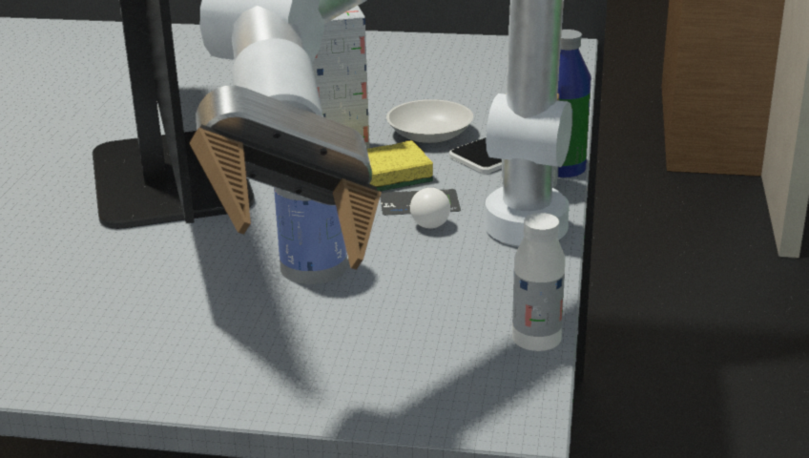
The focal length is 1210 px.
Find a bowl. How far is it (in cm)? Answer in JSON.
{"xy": [429, 120], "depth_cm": 152.3}
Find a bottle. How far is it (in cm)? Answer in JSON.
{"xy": [538, 284], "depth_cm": 104.5}
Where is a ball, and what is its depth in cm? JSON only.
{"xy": [430, 208], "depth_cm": 125.6}
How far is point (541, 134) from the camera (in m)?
1.186
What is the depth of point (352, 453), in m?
0.978
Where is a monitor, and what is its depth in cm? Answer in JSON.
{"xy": [119, 161], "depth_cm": 142.2}
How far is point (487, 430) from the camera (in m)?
0.978
